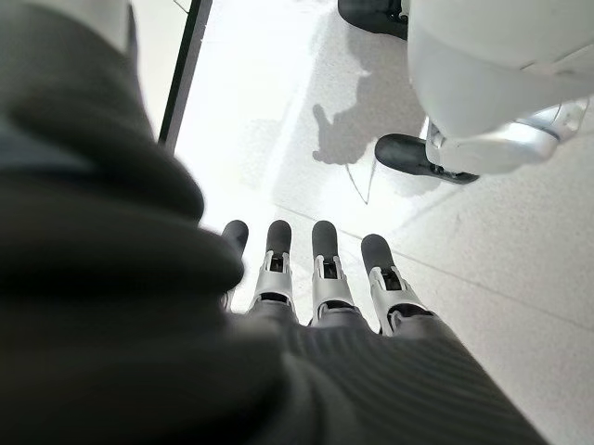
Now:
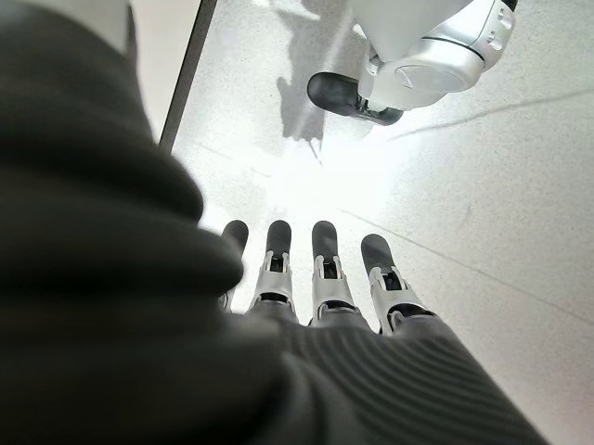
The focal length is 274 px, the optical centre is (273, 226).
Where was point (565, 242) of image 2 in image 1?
[573, 249]
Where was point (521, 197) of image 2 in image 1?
[514, 202]
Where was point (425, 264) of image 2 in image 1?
[418, 279]
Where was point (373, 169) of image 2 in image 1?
[354, 182]
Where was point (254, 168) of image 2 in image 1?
[240, 187]
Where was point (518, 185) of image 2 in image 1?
[509, 190]
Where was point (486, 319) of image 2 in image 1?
[493, 339]
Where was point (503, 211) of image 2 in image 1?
[496, 218]
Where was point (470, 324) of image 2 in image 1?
[475, 346]
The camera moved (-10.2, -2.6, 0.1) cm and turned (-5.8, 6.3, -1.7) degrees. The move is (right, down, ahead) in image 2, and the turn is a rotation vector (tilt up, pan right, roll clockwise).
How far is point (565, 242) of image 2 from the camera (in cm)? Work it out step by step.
Same point in image 1: (573, 249)
Lens distortion: small
Without the rotation = (573, 249) rotated by (5.8, -6.3, 1.7) degrees = (512, 228)
Disparity in x = 512 - 565 = -53 px
Pixels from centre = 512 - 273 = 239 px
Depth = (focal length * move right - pixels from centre * move ahead) / disparity = (274 * (-10.2) - 239 * 0.1) / (-53) = (-2794.8 - 23.9) / (-53) = -2818.7 / (-53) = 53.2 cm
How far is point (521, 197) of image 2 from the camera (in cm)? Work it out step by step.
Same point in image 1: (514, 202)
Lens distortion: small
Without the rotation = (514, 202) rotated by (5.8, -6.3, 1.7) degrees = (468, 183)
Disparity in x = 468 - 521 = -53 px
Pixels from centre = 468 - 273 = 195 px
Depth = (focal length * move right - pixels from centre * move ahead) / disparity = (274 * (-10.2) - 195 * 0.1) / (-53) = (-2794.8 - 19.5) / (-53) = -2814.3 / (-53) = 53.1 cm
